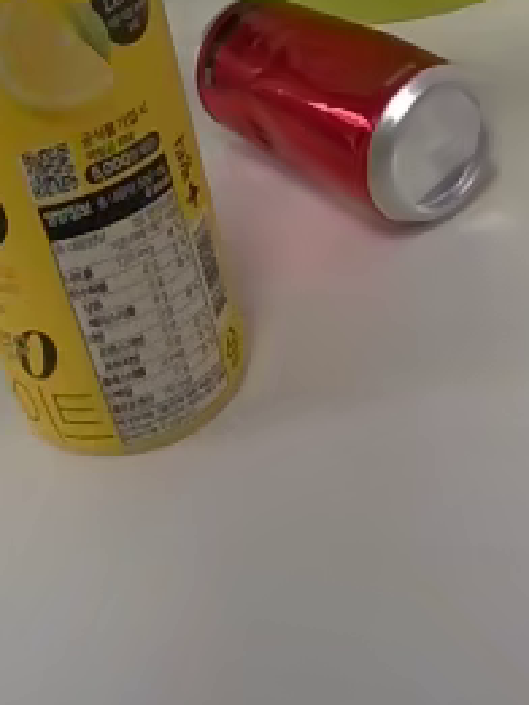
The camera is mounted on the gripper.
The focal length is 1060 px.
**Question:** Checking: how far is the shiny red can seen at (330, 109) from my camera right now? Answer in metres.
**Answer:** 0.324 meters

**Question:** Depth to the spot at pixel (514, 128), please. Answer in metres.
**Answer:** 0.373 meters

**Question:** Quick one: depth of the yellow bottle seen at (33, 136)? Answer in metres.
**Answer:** 0.221 meters

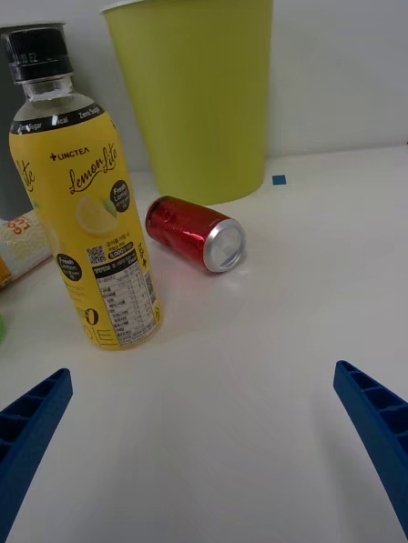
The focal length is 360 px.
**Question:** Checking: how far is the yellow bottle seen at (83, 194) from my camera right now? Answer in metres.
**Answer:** 0.202 meters

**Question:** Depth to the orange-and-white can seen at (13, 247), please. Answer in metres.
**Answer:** 0.355 meters

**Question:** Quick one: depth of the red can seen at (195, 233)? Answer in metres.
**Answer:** 0.327 meters

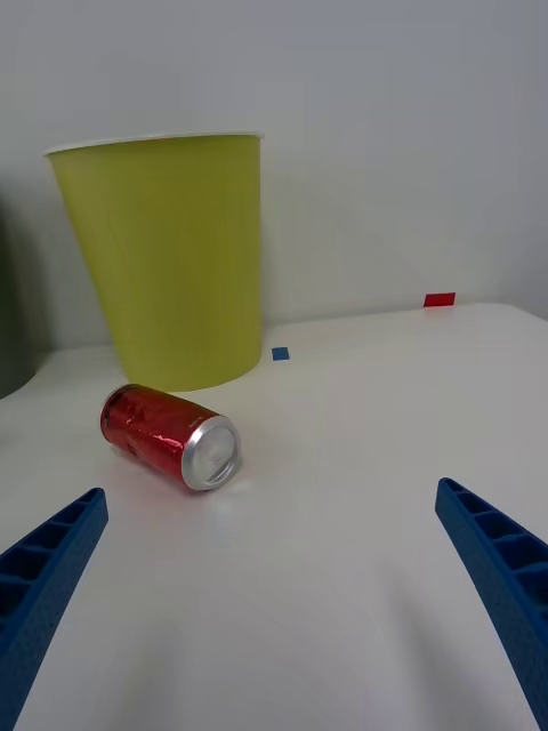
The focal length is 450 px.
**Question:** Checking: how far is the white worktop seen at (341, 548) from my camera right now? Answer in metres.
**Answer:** 0.252 meters

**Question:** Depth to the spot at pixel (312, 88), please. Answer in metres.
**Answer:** 0.503 meters

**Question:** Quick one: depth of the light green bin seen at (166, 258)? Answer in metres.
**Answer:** 0.391 meters

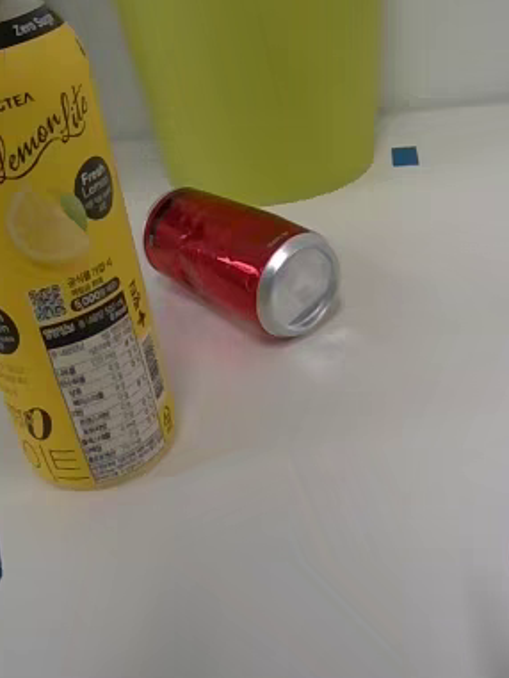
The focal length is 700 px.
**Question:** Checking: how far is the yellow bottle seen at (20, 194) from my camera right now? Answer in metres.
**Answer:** 0.204 meters

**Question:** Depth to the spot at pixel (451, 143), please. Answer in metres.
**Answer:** 0.529 meters

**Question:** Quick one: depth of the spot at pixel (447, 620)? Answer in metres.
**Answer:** 0.211 meters

